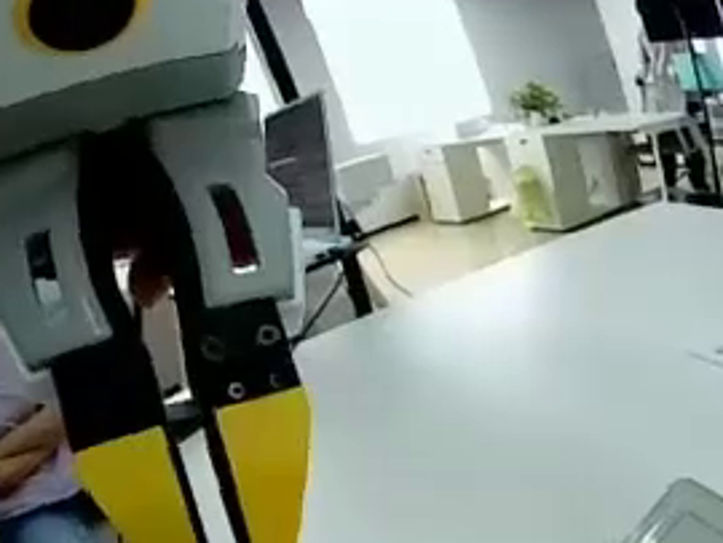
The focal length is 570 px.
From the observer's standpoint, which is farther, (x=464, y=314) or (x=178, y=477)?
(x=464, y=314)

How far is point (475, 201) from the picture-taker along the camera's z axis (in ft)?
15.239

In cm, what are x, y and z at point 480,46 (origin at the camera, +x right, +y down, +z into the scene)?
(114.0, -203.4, 473.4)

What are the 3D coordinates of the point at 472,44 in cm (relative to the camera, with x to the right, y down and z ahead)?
(106.4, -204.2, 470.6)

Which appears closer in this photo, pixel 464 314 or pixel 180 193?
pixel 180 193

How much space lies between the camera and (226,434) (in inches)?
4.33

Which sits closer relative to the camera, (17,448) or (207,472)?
(207,472)

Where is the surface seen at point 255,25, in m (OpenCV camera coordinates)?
(-0.162, -0.459, 0.958)

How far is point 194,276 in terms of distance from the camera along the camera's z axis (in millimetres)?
127

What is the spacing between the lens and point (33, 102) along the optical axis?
0.111m

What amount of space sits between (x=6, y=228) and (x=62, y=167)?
0.021m

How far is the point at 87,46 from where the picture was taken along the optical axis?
0.106 meters

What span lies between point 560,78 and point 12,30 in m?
5.586

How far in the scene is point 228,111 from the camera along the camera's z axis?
0.145 m

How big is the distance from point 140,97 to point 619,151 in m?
4.329

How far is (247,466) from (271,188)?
6.8 centimetres

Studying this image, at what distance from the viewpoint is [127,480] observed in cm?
10.2

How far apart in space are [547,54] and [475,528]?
537.3 cm

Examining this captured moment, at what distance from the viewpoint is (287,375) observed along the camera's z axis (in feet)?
0.393

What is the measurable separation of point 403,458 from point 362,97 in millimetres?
4259

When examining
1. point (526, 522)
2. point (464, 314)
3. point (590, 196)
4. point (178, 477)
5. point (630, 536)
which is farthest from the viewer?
point (590, 196)

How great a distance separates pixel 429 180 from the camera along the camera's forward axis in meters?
4.771

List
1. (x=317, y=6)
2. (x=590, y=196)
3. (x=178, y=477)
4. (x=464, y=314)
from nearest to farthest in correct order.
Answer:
(x=178, y=477), (x=464, y=314), (x=590, y=196), (x=317, y=6)
